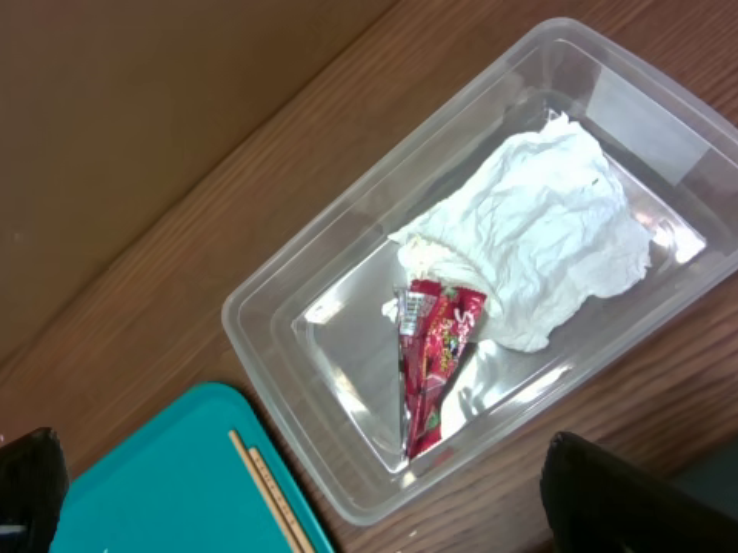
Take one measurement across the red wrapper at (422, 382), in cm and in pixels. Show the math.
Physical size ≈ 12.8 cm
Edge pixels: (407, 454), (444, 288)
Apparent size = √((444 − 407)² + (454 − 288)²) = 170 px
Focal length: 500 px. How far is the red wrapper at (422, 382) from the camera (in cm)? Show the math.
Depth = focal length × physical size ÷ apparent size = 500 × 12.8 ÷ 170 = 37.6 cm
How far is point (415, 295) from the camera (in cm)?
37.9
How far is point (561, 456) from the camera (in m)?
0.088
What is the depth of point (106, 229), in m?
0.525
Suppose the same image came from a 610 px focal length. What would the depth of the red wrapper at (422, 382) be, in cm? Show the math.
Depth = focal length × physical size ÷ apparent size = 610 × 12.8 ÷ 170 = 45.9 cm
